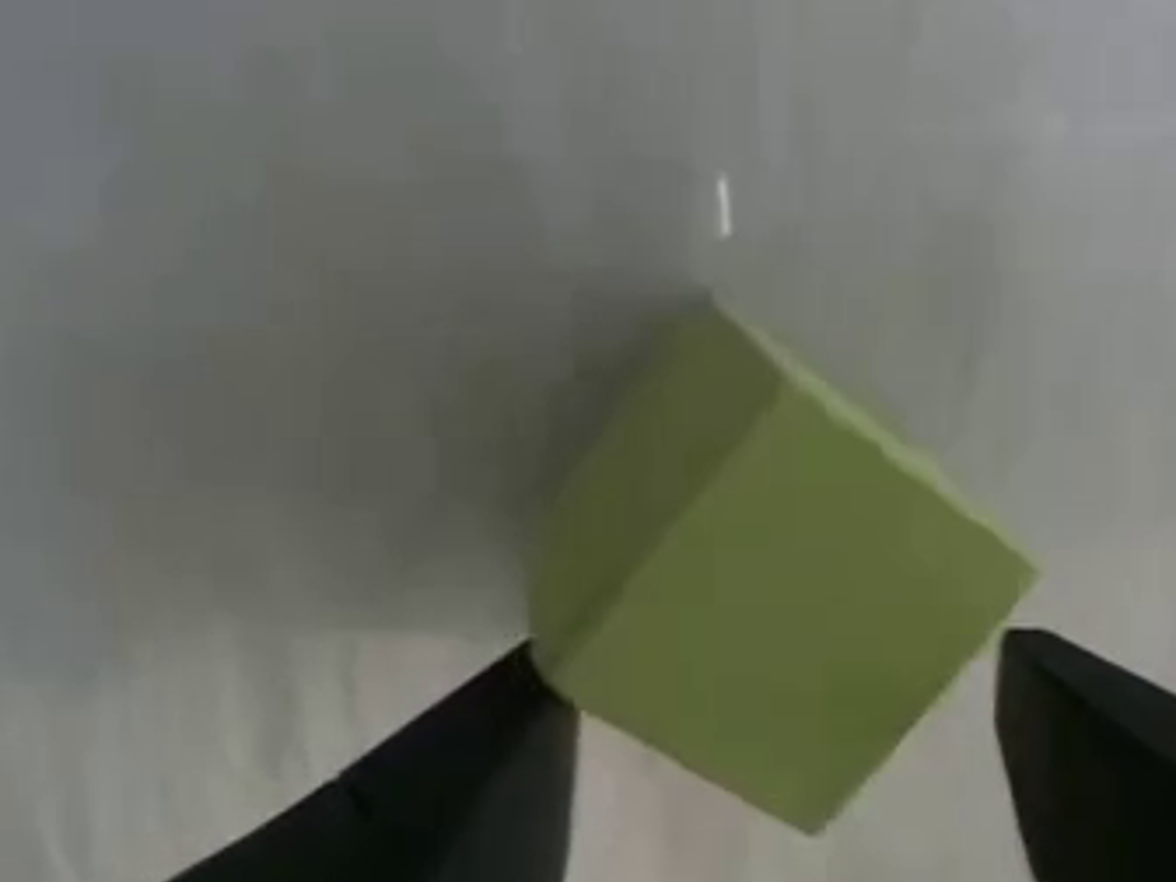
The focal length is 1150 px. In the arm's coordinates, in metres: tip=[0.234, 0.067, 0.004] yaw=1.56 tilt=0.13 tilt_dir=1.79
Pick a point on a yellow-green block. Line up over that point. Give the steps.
Yellow-green block: pixel (771, 589)
Where the gripper would land: (815, 692)
Error right in the image ≈ -0.007 m
Error up in the image ≈ 0.017 m
Image right, in the arm's axes = (cos(yaw), sin(yaw)) = (cos(1.56), sin(1.56)) = (0.011, 1.000)
Image up, in the arm's axes = (-sin(yaw), cos(yaw)) = (-1.000, 0.011)
Move = error right * image right + error up * image up = -0.007 * (0.011, 1.000) + 0.017 * (-1.000, 0.011) = (-0.017, -0.007) m
Goal = tip + move = (0.234, 0.067) + (-0.017, -0.007) = (0.217, 0.060) m
Length of the move = sqrt((-0.017)^2 + (-0.007)^2) = 0.018 m
Lined up to begin with (within 0.02 m)? 0.018 < 0.02, so yes
